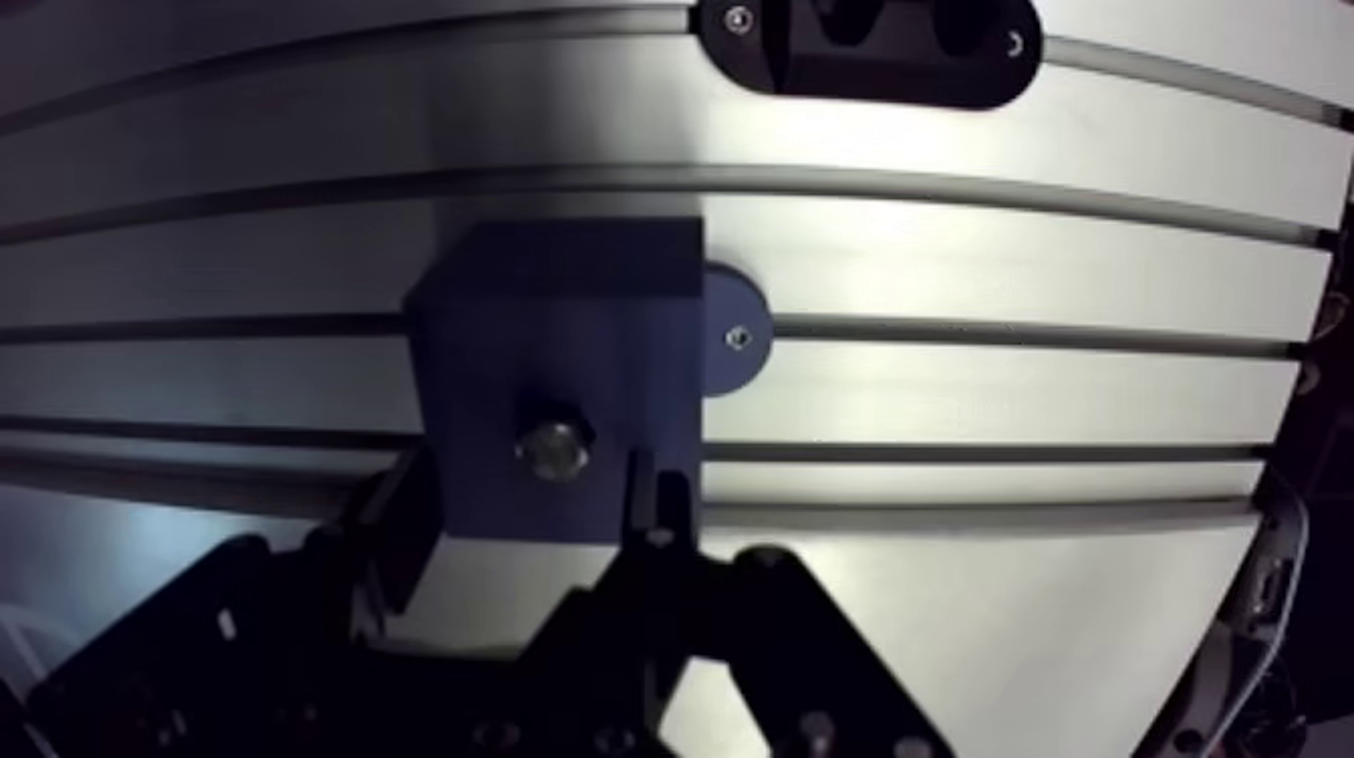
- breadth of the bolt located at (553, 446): 1.6 cm
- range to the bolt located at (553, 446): 18.8 cm
